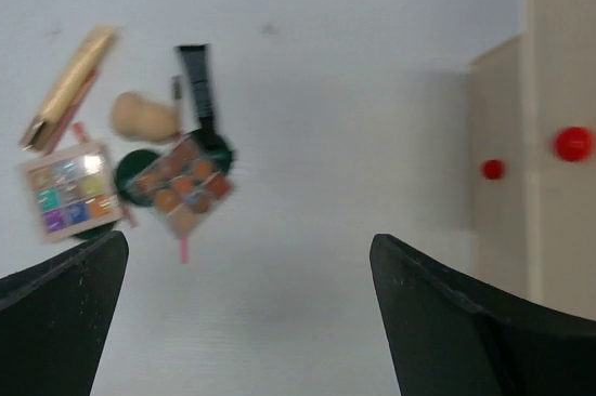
Report fingertip-to-tan flat case at x=68, y=87 range.
Answer: 28.9 centimeters
Looking at the image, how far left or right of the fingertips is the black tube at x=197, y=84?
Answer: 5.5 centimeters left
Along the gripper's forward direction, how far do the fingertips have left to the dark green compact at x=139, y=167?
Answer: 17.0 centimeters
How far does the hand need to go straight ahead to be even with the colourful palette at x=68, y=195?
Answer: 14.6 centimeters
In order to align with the pink pencil at x=182, y=247, should the arm translate left or right?
Answer: left
The orange-toned palette at x=182, y=184: left or right of the hand?
Answer: left
The beige sponge at x=144, y=116 is on the left or the right of the end effector?
Answer: left
What's the along-axis gap between the gripper tips and the beige sponge at x=144, y=116?
Answer: 19.2 centimeters
